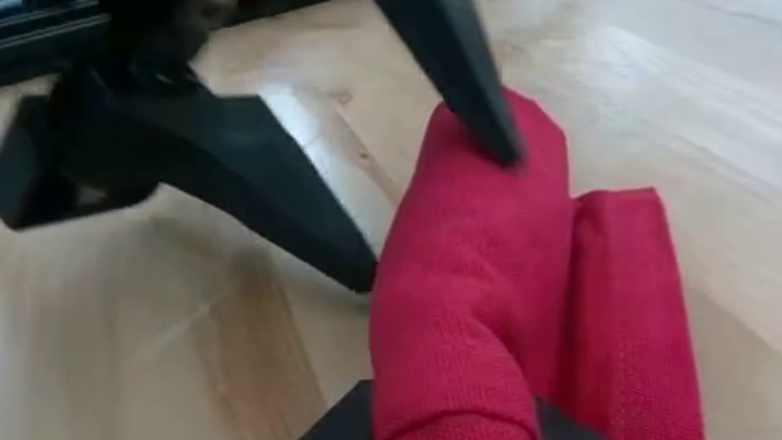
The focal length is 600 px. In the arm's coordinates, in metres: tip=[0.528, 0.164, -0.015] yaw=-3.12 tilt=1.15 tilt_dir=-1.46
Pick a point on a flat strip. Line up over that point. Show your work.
Flat strip: pixel (632, 318)
Going straight down, the gripper lands at: (444, 400)
Gap right in the picture ≈ 0.036 m
Gap up in the picture ≈ 0.011 m
Picture right, in the arm's axes = (cos(yaw), sin(yaw)) = (cos(-3.12), sin(-3.12)) = (-1.000, -0.022)
Picture up, in the arm's axes = (-sin(yaw), cos(yaw)) = (0.022, -1.000)
Move = gap right * picture right + gap up * picture up = 0.036 * (-1.000, -0.022) + 0.011 * (0.022, -1.000) = (-0.036, -0.012) m
New position = tip + move = (0.528, 0.164) + (-0.036, -0.012) = (0.492, 0.152) m
Length of the move = sqrt((-0.036)^2 + (-0.012)^2) = 0.038 m
Already lined up (within 0.02 m)? 0.038 >= 0.02, so no
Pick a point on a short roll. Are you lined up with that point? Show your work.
Short roll: pixel (462, 318)
Going straight down, the gripper lands at: (444, 400)
Gap right in the picture ≈ 0.006 m
Gap up in the picture ≈ -0.003 m
Picture right, in the arm's axes = (cos(yaw), sin(yaw)) = (cos(-3.12), sin(-3.12)) = (-1.000, -0.022)
Picture up, in the arm's axes = (-sin(yaw), cos(yaw)) = (0.022, -1.000)
Move = gap right * picture right + gap up * picture up = 0.006 * (-1.000, -0.022) + (-0.003) * (0.022, -1.000) = (-0.006, 0.003) m
New position = tip + move = (0.528, 0.164) + (-0.006, 0.003) = (0.522, 0.167) m
Length of the move = sqrt((-0.006)^2 + 0.003^2) = 0.007 m
Lined up (within 0.02 m)? 0.007 < 0.02, so yes
